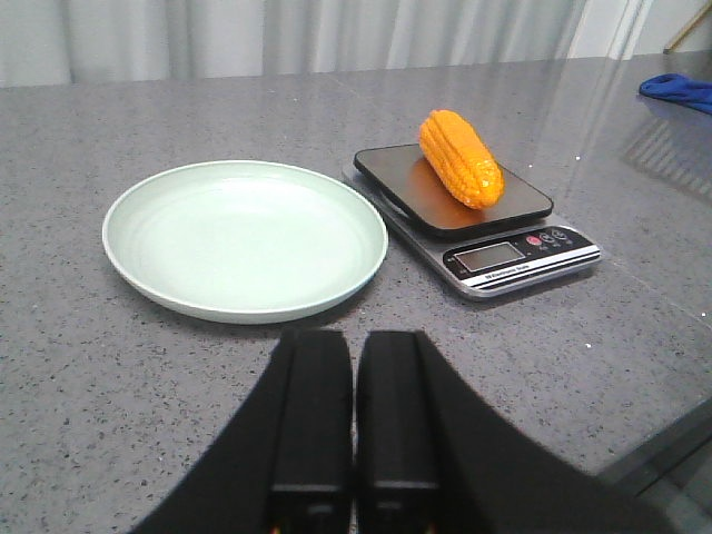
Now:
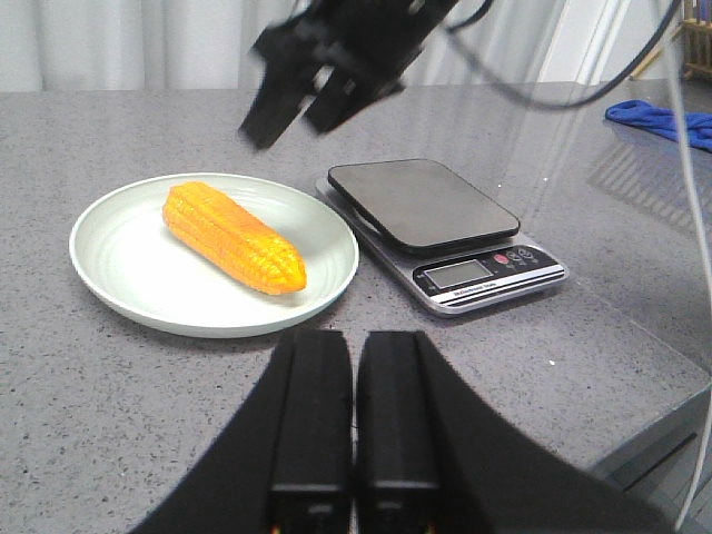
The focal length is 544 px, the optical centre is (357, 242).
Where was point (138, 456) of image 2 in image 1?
[175, 441]
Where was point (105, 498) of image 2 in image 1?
[144, 482]
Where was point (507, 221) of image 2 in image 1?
[540, 202]
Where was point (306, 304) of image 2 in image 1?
[336, 289]
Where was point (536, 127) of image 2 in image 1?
[567, 104]
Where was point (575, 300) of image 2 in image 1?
[612, 282]
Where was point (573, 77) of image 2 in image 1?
[605, 51]
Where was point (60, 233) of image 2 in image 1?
[93, 222]
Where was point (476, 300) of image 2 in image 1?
[509, 283]
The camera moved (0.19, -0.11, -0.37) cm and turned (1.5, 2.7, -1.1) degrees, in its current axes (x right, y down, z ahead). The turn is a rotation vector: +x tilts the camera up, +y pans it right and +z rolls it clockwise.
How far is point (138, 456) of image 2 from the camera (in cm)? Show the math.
Match in image 1: (175, 441)
Lens distortion: small
With the camera's turn undone = (175, 441) rotated by (-1.5, -2.7, 1.1) degrees = (140, 457)
Parallax in x = 140 - 138 = 2 px, too small to triangulate
Depth by eye ~ 26.9 cm
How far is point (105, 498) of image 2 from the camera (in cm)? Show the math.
Match in image 1: (144, 482)
Lens distortion: small
With the camera's turn undone = (144, 482) rotated by (-1.5, -2.7, 1.1) degrees = (106, 500)
Parallax in y = 500 - 498 = 2 px, too small to triangulate
Depth by eye ~ 24.9 cm
